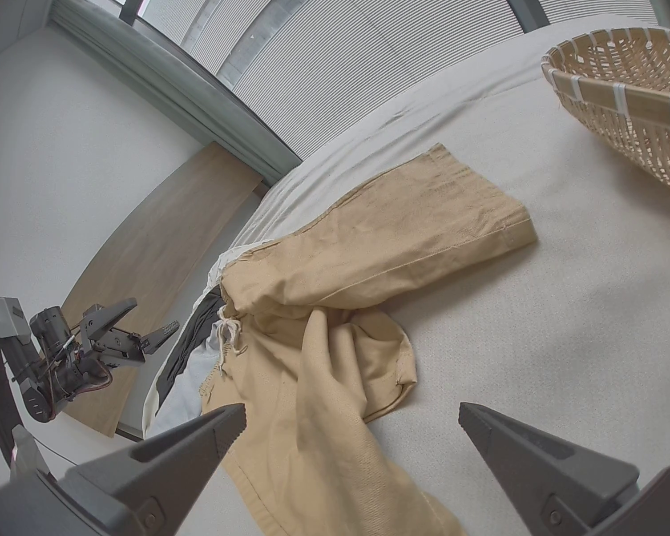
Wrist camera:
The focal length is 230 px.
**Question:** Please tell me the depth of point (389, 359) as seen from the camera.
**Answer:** 0.152 m

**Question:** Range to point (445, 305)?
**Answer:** 0.146 m

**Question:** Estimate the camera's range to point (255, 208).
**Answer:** 1.379 m

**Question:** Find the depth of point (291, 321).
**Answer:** 0.224 m

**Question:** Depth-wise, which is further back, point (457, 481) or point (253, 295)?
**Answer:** Point (253, 295)

